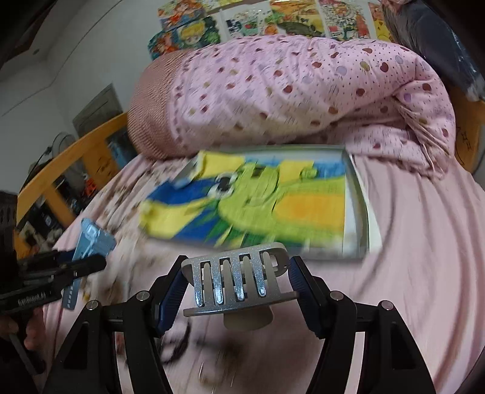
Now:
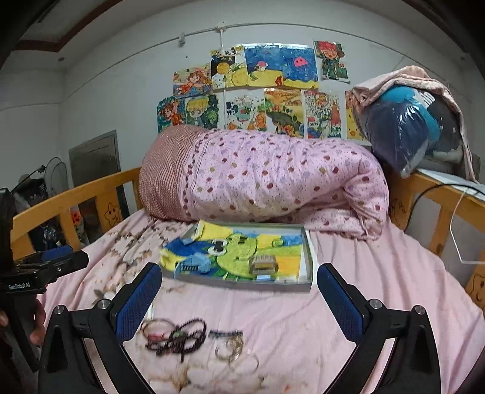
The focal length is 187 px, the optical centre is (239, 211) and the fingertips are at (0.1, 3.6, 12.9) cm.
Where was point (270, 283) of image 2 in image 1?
[297, 248]
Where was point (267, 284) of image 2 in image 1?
[293, 249]
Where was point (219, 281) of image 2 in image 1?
[216, 243]
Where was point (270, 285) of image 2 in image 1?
[298, 250]
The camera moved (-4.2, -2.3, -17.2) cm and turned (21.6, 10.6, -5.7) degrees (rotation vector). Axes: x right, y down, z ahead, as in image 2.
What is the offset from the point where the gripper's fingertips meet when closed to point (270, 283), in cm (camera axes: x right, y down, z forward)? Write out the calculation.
Match in image 1: (297, 248)
Lens distortion: small
Corrected for the turn = (297, 248) rotated by (-21.6, -10.6, 5.7) degrees = (259, 333)
Shift in y = 333 - 283 = 50 px
Pixels from centre = 333 - 211 = 122 px
Depth = (focal length × move down - pixels from centre × move ahead) / shift = (187 × (-2.3) - 122 × (-17.2)) / 50 = (-430.1 - (-2098.4)) / 50 = 1668.3 / 50 = 33.4 cm
Right of the camera ≈ 5.9 cm
Down from the camera ≈ 13.8 cm
Offset = (right, down, depth) - fingertips = (5.9, 13.8, 33.4) - (0.1, 3.6, 12.9) = (5.8, 10.2, 20.5) cm
If I closed now, would that point be between the fingertips? no
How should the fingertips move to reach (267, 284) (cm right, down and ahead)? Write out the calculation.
Match in image 1: (293, 249)
Lens distortion: small
Corrected for the turn = (293, 249) rotated by (-21.6, -10.6, 5.7) degrees = (254, 334)
Shift in y = 334 - 284 = 50 px
Pixels from centre = 334 - 211 = 123 px
Depth = (focal length × move down - pixels from centre × move ahead) / shift = (187 × (-2.3) - 123 × (-17.2)) / 50 = (-430.1 - (-2115.6)) / 50 = 1685.5 / 50 = 33.7 cm
Right of the camera ≈ 5.5 cm
Down from the camera ≈ 14.2 cm
Offset = (right, down, depth) - fingertips = (5.5, 14.2, 33.7) - (0.1, 3.6, 12.9) = (5.4, 10.6, 20.8) cm
If I closed now, would that point be between the fingertips? no
